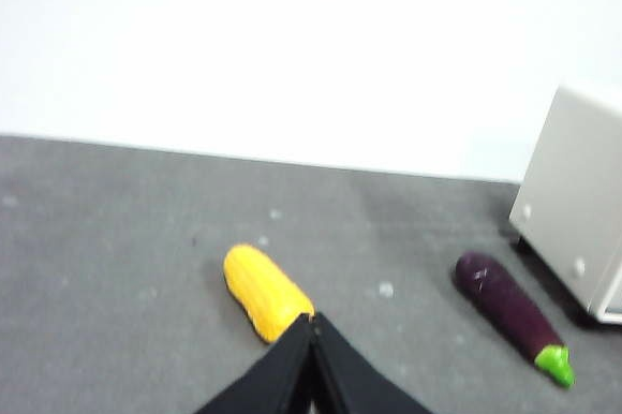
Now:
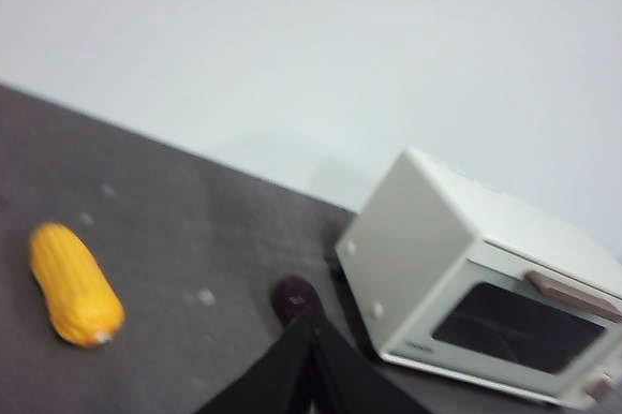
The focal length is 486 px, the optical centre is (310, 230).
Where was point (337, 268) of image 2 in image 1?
[517, 240]
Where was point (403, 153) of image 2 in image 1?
[559, 91]
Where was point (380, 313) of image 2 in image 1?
[583, 271]
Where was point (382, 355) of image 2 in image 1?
[599, 318]
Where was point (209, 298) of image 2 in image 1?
[389, 290]
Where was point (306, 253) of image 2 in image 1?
[477, 233]
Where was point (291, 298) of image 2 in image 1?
[473, 275]
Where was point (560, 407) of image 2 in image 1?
out of view
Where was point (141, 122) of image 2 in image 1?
[288, 152]
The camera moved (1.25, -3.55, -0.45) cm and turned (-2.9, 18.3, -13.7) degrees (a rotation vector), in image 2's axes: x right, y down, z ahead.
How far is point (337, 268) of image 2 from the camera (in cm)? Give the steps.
Same point in image 1: (517, 240)
Lens distortion: small
Corrected for the turn = (517, 240) rotated by (2.9, -18.3, 13.7) degrees = (347, 243)
Disparity in y = 243 - 268 = -25 px
Pixels from centre = 243 - 230 = 13 px
Depth = (focal length × move down - pixels from centre × move ahead) / disparity = (486 × (-3.55) - 13 × (-0.45)) / (-25) = (-1725.3 - (-5.85)) / (-25) = -1719.45 / (-25) = 68.8 cm
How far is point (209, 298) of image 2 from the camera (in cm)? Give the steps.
Same point in image 1: (389, 290)
Lens distortion: small
Corrected for the turn = (389, 290) rotated by (2.9, -18.3, 13.7) degrees = (220, 264)
Disparity in y = 264 - 298 = -34 px
Pixels from centre = 264 - 230 = 34 px
Depth = (focal length × move down - pixels from centre × move ahead) / disparity = (486 × (-3.55) - 34 × (-0.45)) / (-34) = (-1725.3 - (-15.3)) / (-34) = -1710 / (-34) = 50.3 cm
